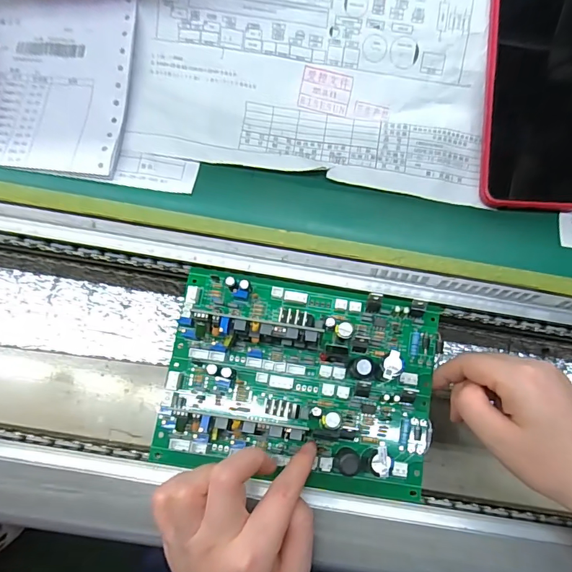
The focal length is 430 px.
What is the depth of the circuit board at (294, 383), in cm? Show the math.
Opposite edges: (168, 362), (430, 406)
Actual size ≈ 17.2 cm
Size in pixels = √((430 − 168)² + (406 − 362)²) = 266 px
Distance = focal length × actual size ÷ size in pixels = 430 × 17.2 ÷ 266 = 27.8 cm
